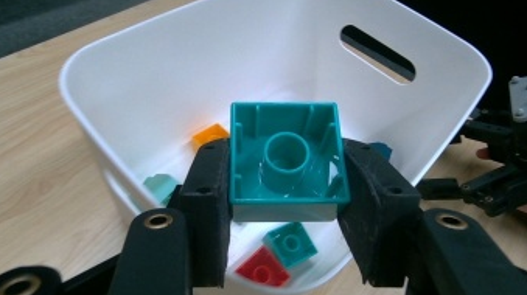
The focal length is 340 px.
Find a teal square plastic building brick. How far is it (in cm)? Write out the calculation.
Position in the image: (288, 241)
Edge pixels: (280, 229), (300, 262)
Size in pixels = sqrt((300 - 280)^2 + (262 - 229)^2) = 39 px
Physical size: about 3.0 cm
Distance = focal length * physical size / size in pixels = 340 * 3.0 / 39 = 26.2 cm
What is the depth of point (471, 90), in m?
0.247
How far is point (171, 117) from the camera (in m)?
0.291
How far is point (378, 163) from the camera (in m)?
0.086
